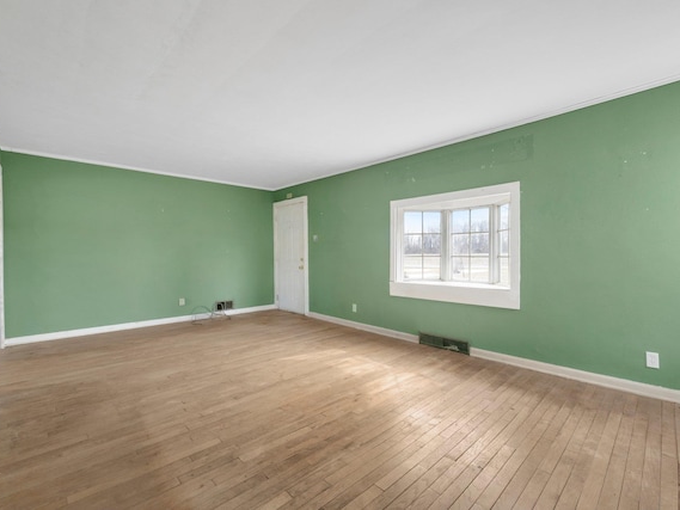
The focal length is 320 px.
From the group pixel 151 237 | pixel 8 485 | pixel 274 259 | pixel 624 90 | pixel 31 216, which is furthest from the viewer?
pixel 274 259

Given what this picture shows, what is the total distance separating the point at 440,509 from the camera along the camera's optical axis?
151cm

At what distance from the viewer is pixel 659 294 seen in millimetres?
2550

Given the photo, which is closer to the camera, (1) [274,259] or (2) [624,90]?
(2) [624,90]

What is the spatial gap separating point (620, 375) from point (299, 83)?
3.68 metres

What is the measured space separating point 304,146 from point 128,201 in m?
3.10

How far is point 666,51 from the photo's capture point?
2.10 m

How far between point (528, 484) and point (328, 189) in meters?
4.75

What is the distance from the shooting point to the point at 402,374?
124 inches

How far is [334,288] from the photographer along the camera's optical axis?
5.49 metres

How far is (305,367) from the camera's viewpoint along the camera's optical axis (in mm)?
3382

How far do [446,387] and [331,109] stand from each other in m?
2.76

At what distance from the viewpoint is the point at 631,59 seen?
2.17m

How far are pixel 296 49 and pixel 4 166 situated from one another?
455cm

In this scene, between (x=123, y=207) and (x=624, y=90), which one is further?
(x=123, y=207)

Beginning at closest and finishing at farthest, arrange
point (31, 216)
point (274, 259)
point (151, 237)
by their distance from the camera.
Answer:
point (31, 216), point (151, 237), point (274, 259)

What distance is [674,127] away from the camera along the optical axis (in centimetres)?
247

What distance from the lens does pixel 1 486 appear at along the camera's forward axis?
1.69 meters

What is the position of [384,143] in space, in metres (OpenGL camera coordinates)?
(0.55, 1.39, -3.94)

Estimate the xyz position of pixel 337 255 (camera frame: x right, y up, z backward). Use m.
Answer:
(-0.04, 0.00, -5.44)

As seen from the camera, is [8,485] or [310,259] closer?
[8,485]

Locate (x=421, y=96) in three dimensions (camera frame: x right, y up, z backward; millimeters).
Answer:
(693, 1351, -2680)

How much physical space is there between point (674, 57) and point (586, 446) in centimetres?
271
